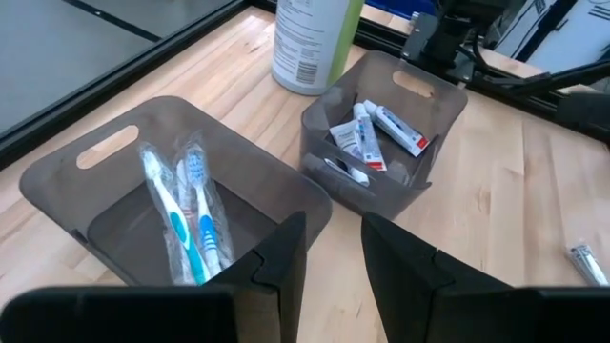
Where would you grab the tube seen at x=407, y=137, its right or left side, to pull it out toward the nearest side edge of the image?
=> right
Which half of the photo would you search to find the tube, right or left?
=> right
